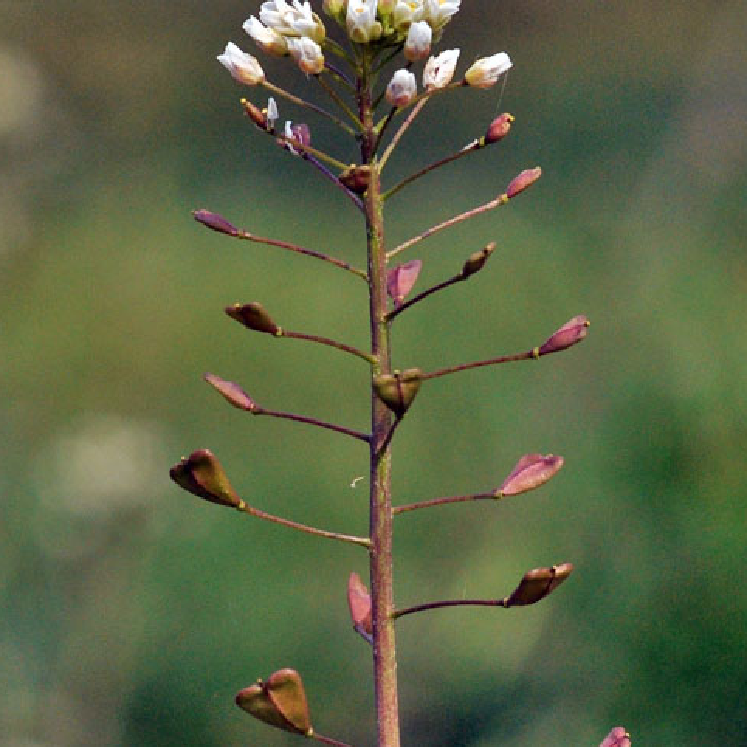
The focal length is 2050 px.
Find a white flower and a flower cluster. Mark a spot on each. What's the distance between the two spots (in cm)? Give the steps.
White flower: at (292, 17), depth ~ 14.6 cm
Flower cluster: at (363, 28), depth ~ 14.4 cm
Gap across the image ~ 0.5 cm
Depth gap = 14.6 - 14.4 = 0.2 cm
Distance = sqrt(gap across the image**2 + depth gap**2) = sqrt(0.5**2 + 0.2**2) = 0.5 cm
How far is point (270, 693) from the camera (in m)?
0.134
